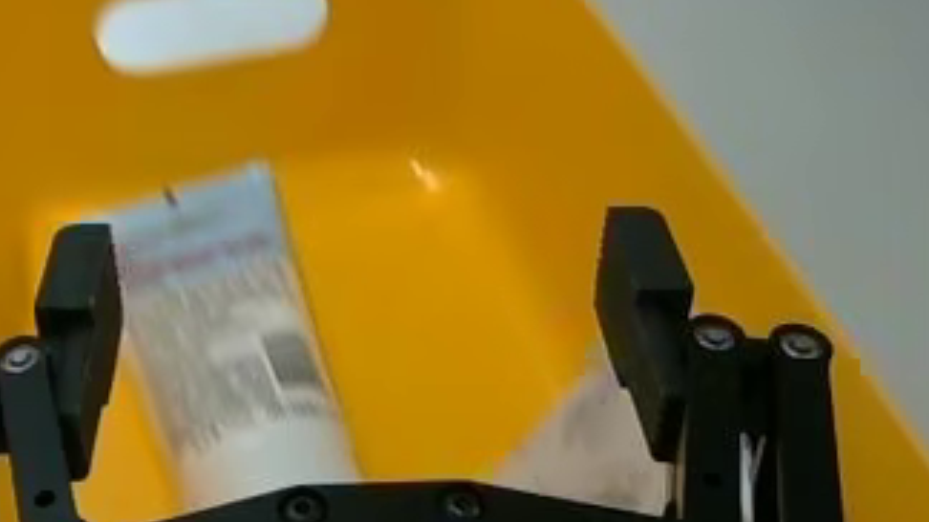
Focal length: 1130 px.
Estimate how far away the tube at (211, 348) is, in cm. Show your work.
Physical span ≈ 5.4 cm
Opposite edges: (136, 370), (309, 320)
Span in pixels = √((309 − 136)² + (370 − 320)²) = 180 px
Distance from the camera = focal length × physical span / span in pixels = 1130 × 5.4 / 180 = 33.9 cm
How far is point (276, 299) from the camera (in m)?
0.35
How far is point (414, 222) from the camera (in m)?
0.41
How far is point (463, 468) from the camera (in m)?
0.33
